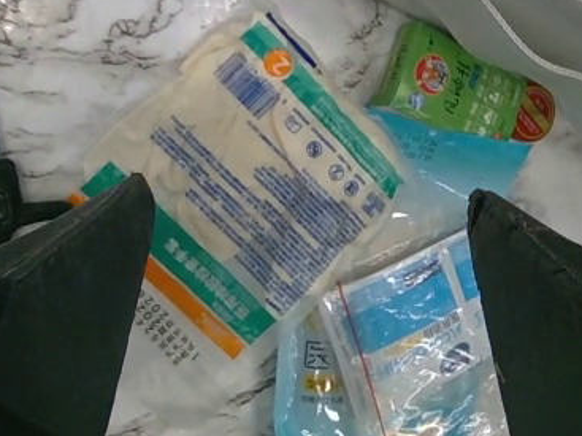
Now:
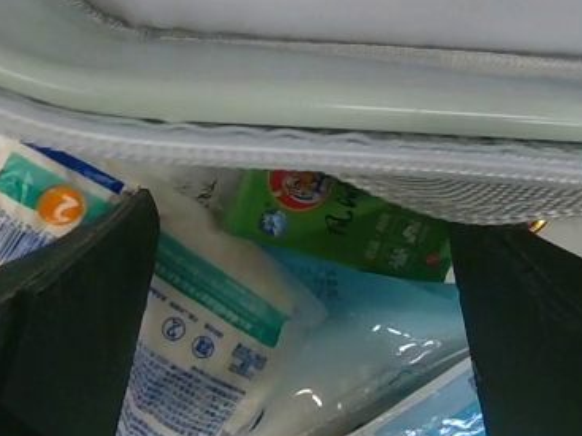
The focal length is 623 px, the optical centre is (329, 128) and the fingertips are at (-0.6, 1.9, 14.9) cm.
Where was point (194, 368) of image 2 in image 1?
[342, 201]
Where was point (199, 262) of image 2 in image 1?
[357, 132]
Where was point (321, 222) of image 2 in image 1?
[441, 103]
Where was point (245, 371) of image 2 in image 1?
[370, 211]
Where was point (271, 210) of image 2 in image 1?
[416, 92]
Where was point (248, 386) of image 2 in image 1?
[368, 222]
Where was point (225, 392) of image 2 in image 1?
[355, 222]
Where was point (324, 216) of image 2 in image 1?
[443, 100]
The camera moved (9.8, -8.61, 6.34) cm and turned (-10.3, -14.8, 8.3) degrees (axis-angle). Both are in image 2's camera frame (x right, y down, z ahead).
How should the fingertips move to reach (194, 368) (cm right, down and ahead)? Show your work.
In image 1: (342, 201)
Lens distortion: small
Without the rotation = (342, 201) rotated by (10.3, 14.8, -8.3) degrees = (510, 74)
Shift in x = 510 - 194 = 316 px
Pixels from centre = 510 - 329 = 181 px
Depth = (focal length * move right - pixels from centre * move ahead) / shift = (623 * 9.8 - 181 * 6.34) / 316 = (6105.4 - 1147.54) / 316 = 4957.86 / 316 = 15.7 cm
Right of the camera = (x - centre x) * depth / focal length = (194 - 329) * 15.7 / 623 = -3.4 cm
Down from the camera = (y - centre y) * depth / focal length = (368 - 128) * 15.7 / 623 = 6.0 cm
Offset = (right, down, depth) - fingertips = (-3.4, 6.0, 15.7) - (-0.6, 1.9, 14.9) = (-2.8, 4.1, 0.8) cm
Would the fingertips close on that exact spot? no
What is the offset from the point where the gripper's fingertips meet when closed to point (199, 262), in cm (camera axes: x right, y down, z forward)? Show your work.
In image 1: (357, 132)
Lens distortion: small
Without the rotation = (357, 132) rotated by (10.3, 14.8, -8.3) degrees = (517, 0)
Shift in x = 517 - 199 = 318 px
Pixels from centre = 517 - 329 = 188 px
Depth = (focal length * move right - pixels from centre * move ahead) / shift = (623 * 9.8 - 188 * 6.34) / 318 = (6105.4 - 1191.92) / 318 = 4913.48 / 318 = 15.5 cm
Right of the camera = (x - centre x) * depth / focal length = (199 - 329) * 15.5 / 623 = -3.2 cm
Down from the camera = (y - centre y) * depth / focal length = (262 - 128) * 15.5 / 623 = 3.3 cm
Offset = (right, down, depth) - fingertips = (-3.2, 3.3, 15.5) - (-0.6, 1.9, 14.9) = (-2.6, 1.4, 0.6) cm
Would the fingertips close on that exact spot? maybe
